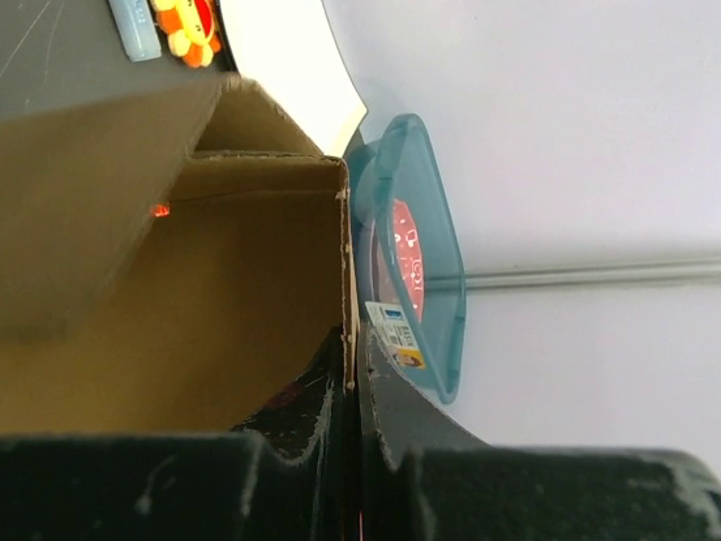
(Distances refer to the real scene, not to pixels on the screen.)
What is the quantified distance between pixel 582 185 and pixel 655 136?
107 mm

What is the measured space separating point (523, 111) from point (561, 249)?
0.248 meters

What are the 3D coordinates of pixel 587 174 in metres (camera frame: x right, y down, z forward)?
(0.305, -0.130, 0.680)

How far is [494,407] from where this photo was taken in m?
0.695

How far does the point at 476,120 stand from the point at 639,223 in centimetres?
28.5

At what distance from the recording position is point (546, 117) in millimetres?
633

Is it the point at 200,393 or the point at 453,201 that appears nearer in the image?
the point at 200,393

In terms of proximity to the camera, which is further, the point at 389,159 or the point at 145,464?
the point at 389,159

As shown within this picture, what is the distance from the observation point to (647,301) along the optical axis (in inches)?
29.03

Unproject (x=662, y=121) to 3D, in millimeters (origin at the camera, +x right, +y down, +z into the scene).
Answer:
(365, -179, 605)

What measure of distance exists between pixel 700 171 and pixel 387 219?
1.446 ft

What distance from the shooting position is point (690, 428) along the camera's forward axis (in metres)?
0.598

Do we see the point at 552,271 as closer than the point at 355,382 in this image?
No

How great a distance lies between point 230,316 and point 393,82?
54.7 cm

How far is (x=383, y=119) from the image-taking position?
68.4 cm

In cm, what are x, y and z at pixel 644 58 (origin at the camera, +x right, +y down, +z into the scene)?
(31.7, -23.7, 55.7)

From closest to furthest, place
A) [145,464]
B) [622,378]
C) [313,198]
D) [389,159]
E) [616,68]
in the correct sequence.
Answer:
[145,464] < [313,198] < [389,159] < [616,68] < [622,378]

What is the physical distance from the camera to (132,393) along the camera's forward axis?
0.168m

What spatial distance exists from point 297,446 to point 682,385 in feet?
2.344

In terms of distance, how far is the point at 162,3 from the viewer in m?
0.317

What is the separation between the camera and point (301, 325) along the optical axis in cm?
16.2

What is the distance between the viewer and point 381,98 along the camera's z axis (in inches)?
26.09

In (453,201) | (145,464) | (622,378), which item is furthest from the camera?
(453,201)
